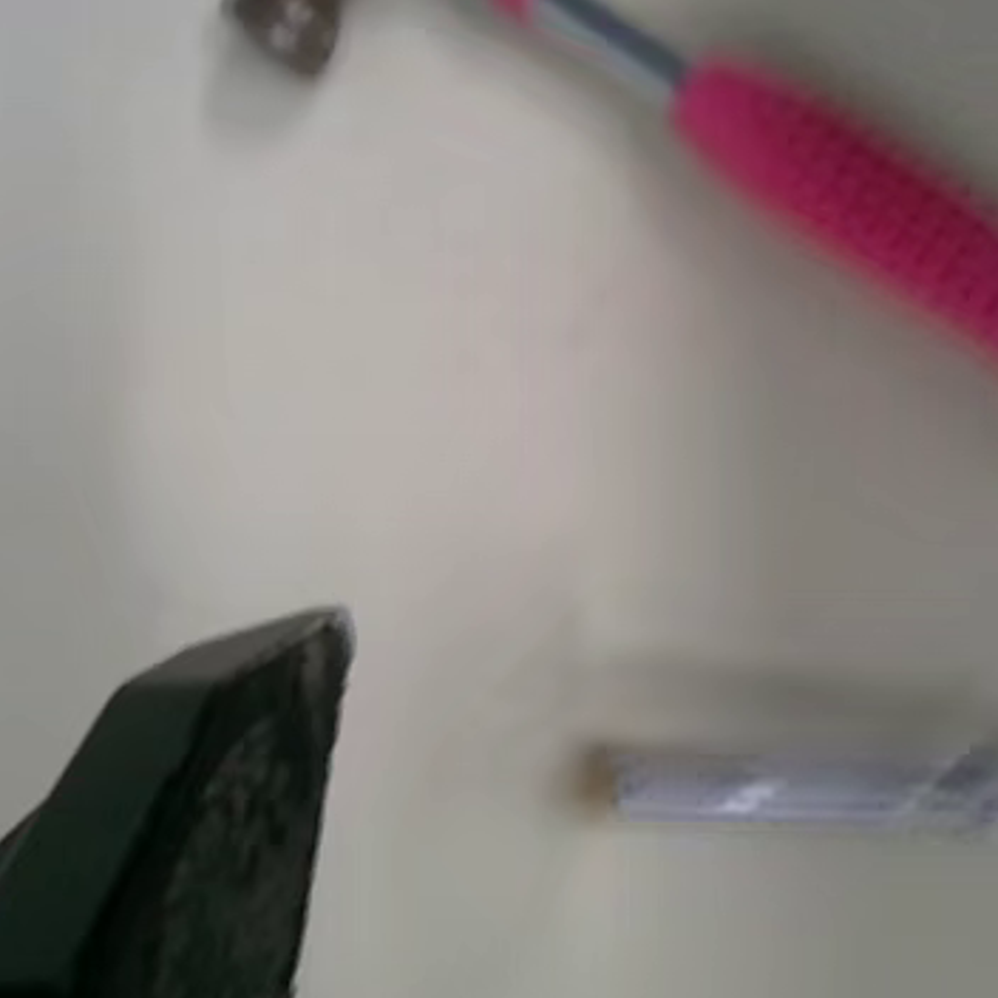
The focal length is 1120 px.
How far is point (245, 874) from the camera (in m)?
0.072
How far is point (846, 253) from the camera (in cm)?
17.5
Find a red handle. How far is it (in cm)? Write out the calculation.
Pixel: (886, 214)
Opposite edges: (916, 304), (980, 203)
Apparent span = sqrt((980 - 916)^2 + (304 - 203)^2) = 120 px
True span ≈ 1.7 cm
Depth = focal length * true span / apparent span = 1120 * 1.7 / 120 = 15.9 cm
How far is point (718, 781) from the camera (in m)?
0.174
